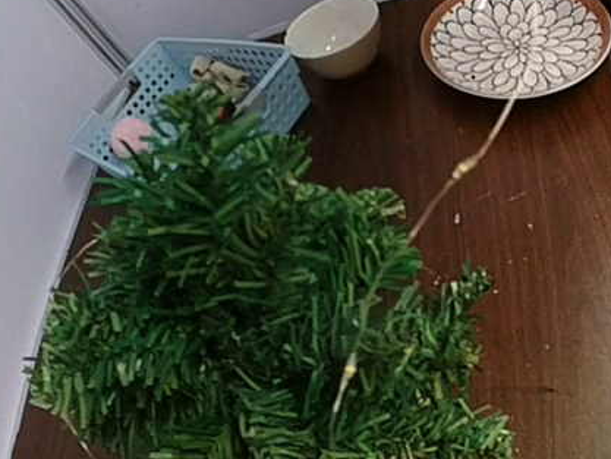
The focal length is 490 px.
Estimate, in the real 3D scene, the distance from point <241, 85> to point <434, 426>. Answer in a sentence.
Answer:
The real-world distance between point <241, 85> and point <434, 426> is approximately 518 mm.
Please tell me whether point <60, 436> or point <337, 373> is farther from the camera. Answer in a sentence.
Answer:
Comparing how far point <60, 436> and point <337, 373> are from the camera, the farther is point <60, 436>.
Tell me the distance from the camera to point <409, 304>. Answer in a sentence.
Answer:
In camera coordinates, point <409, 304> has a depth of 165 mm.
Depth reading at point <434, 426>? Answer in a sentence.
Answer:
Point <434, 426> sits 179 mm from the camera.
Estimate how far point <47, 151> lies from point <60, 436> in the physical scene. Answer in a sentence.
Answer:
The straight-line distance between point <60, 436> and point <47, 151> is 415 mm.
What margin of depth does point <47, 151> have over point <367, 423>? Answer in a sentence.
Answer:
Along the depth axis, point <47, 151> lies beyond point <367, 423> by 510 mm.
